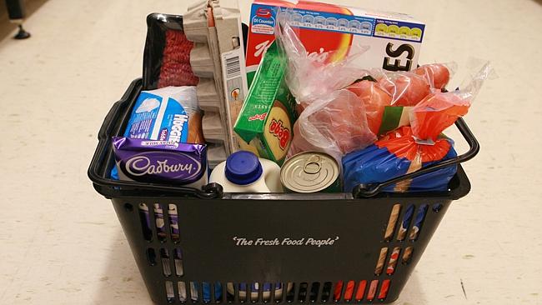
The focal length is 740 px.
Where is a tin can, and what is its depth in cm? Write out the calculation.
Position in the image: (311, 173)
Edges: (280, 172), (339, 175)
Apparent size = sqrt((339 - 280)^2 + (175 - 172)^2) = 59 px
True size: about 7.2 cm
Distance from the camera = focal length * true size / apparent size = 740 * 7.2 / 59 = 90.3 cm
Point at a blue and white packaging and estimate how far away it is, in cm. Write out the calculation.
Position in the image: (166, 117)
Edges: (123, 134), (198, 106)
Apparent size = sqrt((198 - 123)^2 + (134 - 106)^2) = 80 px
True size: about 10.9 cm
Distance from the camera = focal length * true size / apparent size = 740 * 10.9 / 80 = 100.8 cm
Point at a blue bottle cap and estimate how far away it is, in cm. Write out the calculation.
Position in the image: (243, 167)
Edges: (226, 167), (262, 169)
Apparent size = sqrt((262 - 226)^2 + (169 - 167)^2) = 36 px
True size: about 4.3 cm
Distance from the camera = focal length * true size / apparent size = 740 * 4.3 / 36 = 88.4 cm
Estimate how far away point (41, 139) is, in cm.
131.5
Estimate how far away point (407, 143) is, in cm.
89.0
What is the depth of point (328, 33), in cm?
101.1
